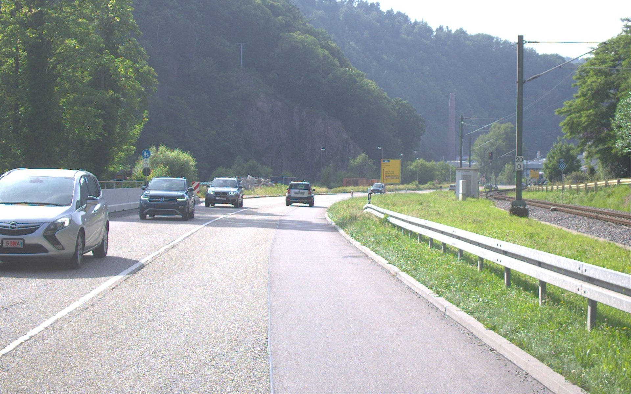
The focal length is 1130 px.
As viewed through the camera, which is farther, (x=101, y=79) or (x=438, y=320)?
(x=101, y=79)

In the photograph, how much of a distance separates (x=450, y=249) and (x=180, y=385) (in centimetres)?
1406

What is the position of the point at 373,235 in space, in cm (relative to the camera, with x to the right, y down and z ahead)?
(148, 104, 2764)

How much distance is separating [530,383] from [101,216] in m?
12.5

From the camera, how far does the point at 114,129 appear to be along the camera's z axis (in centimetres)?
6094

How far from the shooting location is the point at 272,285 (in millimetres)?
16372

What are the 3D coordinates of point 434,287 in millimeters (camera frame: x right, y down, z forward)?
(1659, 1279, 15368)

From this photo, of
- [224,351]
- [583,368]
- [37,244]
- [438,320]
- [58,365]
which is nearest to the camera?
[583,368]

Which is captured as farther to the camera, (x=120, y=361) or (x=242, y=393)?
(x=120, y=361)

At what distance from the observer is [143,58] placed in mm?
68123

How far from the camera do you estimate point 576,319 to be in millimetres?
10819

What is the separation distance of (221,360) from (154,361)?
1.87 feet

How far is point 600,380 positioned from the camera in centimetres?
782

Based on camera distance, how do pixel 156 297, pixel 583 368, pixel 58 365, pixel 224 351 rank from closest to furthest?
pixel 583 368 < pixel 58 365 < pixel 224 351 < pixel 156 297

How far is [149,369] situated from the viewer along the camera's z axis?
30.0 feet

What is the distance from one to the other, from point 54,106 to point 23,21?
4859 millimetres

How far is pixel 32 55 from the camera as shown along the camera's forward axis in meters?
64.3

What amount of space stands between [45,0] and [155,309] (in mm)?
49466

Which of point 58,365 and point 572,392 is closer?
point 572,392

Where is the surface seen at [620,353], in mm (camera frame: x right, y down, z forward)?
(2452, 1271, 8994)

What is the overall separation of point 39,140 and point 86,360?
168ft

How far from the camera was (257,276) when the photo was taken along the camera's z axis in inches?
699

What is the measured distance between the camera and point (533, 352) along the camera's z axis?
958 centimetres
